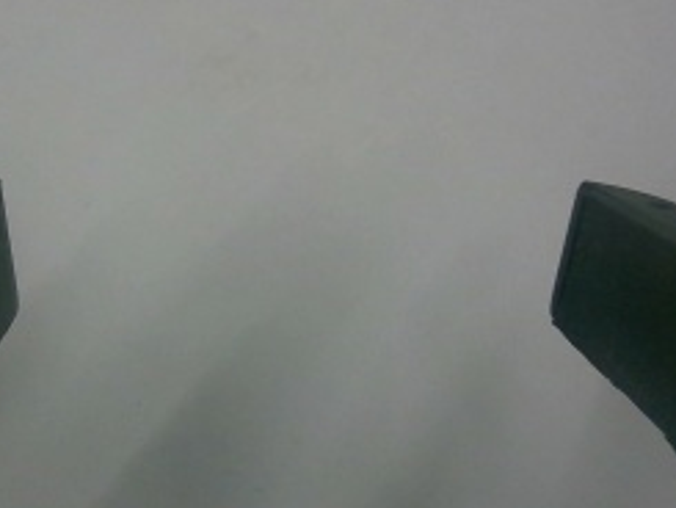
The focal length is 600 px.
Measured from the camera, is the spot at pixel (478, 443) farther than the spot at pixel (86, 62)?

no

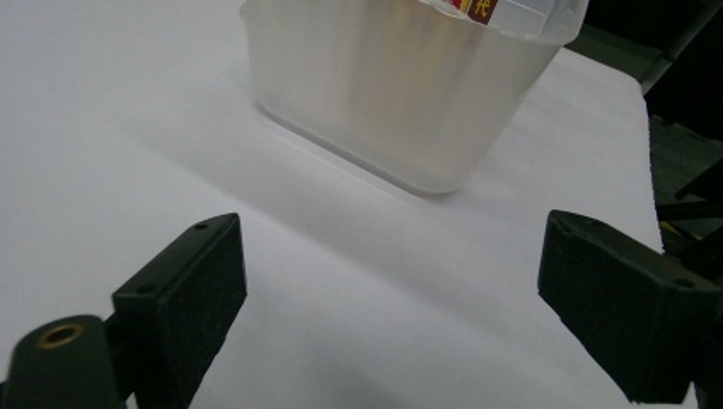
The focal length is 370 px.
Measured from the camera, is the spot at pixel (573, 97) farther than the spot at pixel (234, 34)?

yes

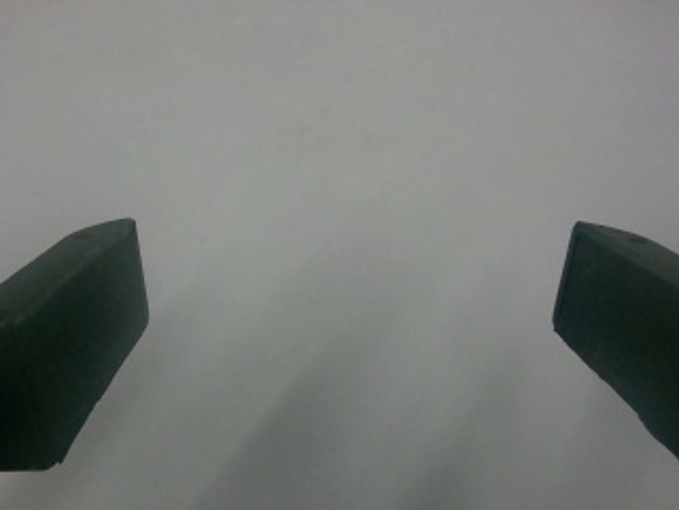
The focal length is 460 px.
Measured from the camera, is the spot at pixel (81, 207) farther than the spot at pixel (387, 69)?

no

